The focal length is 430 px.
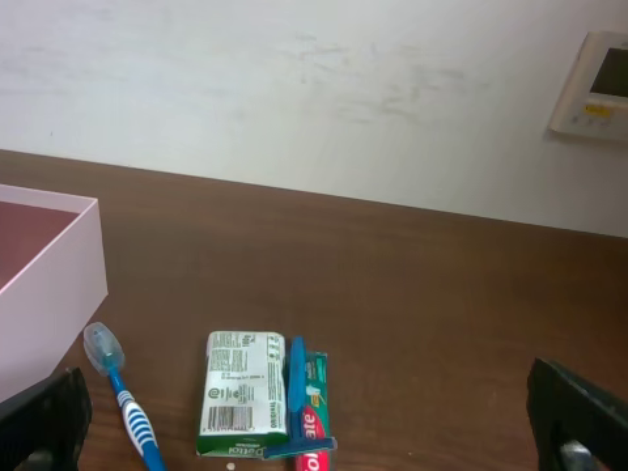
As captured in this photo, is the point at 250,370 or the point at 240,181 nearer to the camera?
the point at 250,370

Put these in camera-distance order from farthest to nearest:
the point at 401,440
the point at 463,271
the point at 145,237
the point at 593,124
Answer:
the point at 593,124 → the point at 463,271 → the point at 145,237 → the point at 401,440

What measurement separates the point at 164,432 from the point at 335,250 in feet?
0.93

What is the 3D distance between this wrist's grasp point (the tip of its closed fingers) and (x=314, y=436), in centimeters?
17.4

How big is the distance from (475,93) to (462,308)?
295 millimetres

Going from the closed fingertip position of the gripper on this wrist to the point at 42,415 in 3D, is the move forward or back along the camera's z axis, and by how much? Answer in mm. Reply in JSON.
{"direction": "back", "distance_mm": 19}

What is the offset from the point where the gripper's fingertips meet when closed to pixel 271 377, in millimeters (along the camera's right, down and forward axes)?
(-22, 57, 177)

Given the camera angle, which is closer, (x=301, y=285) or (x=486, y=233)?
(x=301, y=285)

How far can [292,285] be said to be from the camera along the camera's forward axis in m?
0.42

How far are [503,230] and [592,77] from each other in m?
0.22

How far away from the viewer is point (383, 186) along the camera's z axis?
629 millimetres

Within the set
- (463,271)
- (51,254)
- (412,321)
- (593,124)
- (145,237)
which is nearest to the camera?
(51,254)

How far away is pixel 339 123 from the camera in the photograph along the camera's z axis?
58.2 cm

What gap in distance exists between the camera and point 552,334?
1.378ft

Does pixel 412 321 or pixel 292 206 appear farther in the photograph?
pixel 292 206

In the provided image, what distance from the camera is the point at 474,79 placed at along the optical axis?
554 millimetres

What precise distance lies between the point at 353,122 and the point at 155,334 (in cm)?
38.7

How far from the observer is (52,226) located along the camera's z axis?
325 mm

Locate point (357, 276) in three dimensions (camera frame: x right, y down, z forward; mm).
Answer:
(46, 44, 454)

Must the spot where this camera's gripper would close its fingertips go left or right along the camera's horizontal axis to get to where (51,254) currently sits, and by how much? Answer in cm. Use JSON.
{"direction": "left", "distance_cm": 16.0}

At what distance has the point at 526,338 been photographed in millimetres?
408

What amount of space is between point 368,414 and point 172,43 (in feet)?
1.60

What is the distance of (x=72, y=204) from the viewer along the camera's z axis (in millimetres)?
315

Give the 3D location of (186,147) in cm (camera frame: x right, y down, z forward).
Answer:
(-18.3, -12.6, 59.8)

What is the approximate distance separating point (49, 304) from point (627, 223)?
0.76 metres

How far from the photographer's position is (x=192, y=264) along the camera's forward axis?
0.42 meters

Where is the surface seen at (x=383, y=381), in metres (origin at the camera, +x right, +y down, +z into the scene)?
(0.053, 0.112, 0.329)
